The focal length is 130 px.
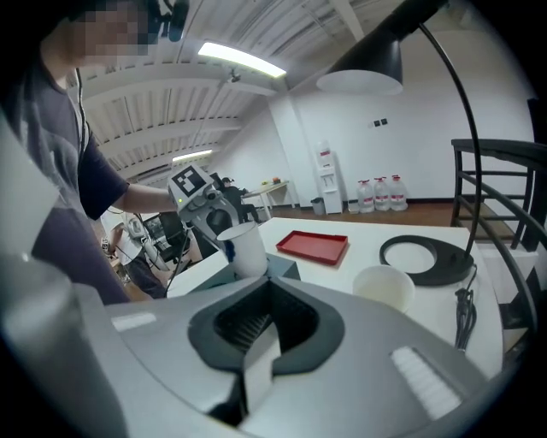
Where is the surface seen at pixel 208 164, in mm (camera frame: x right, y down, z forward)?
(-2840, -2258, 5309)

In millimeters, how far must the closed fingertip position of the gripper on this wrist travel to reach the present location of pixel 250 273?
127

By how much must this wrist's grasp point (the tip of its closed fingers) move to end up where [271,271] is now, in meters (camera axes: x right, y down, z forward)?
(0.008, 0.056, 0.127)

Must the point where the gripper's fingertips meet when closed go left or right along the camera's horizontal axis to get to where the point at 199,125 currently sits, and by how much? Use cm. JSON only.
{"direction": "left", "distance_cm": 176.2}

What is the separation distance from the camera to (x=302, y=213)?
9.556ft

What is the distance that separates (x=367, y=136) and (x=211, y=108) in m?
2.946

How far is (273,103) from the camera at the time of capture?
2.304m

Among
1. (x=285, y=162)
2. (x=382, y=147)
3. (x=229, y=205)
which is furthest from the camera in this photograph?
(x=285, y=162)

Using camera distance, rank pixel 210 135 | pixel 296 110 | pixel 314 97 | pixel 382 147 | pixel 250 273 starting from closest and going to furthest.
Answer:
pixel 250 273
pixel 382 147
pixel 314 97
pixel 296 110
pixel 210 135

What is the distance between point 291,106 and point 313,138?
31.46 inches

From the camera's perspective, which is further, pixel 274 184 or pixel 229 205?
pixel 274 184

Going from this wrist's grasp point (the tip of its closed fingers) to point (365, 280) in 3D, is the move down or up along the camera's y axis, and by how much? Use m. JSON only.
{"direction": "down", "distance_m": 0.041}

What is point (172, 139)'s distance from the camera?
9.295 ft

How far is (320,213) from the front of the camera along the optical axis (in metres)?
2.487

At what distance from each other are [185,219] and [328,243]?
0.374m

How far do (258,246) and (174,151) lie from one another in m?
5.124

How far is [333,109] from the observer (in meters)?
1.814

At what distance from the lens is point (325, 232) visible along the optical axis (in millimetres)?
427

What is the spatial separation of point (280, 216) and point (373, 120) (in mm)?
2768

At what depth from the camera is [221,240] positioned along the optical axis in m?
0.202

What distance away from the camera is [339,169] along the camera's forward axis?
225.4 cm

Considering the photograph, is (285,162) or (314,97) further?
(285,162)

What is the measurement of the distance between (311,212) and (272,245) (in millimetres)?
2509

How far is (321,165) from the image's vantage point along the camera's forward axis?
212.3 cm

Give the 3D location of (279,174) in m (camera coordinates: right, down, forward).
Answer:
(0.244, -1.068, 3.318)

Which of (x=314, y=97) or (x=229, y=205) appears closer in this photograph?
(x=229, y=205)

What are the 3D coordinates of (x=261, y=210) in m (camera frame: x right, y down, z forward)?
(-0.316, -0.116, 4.207)
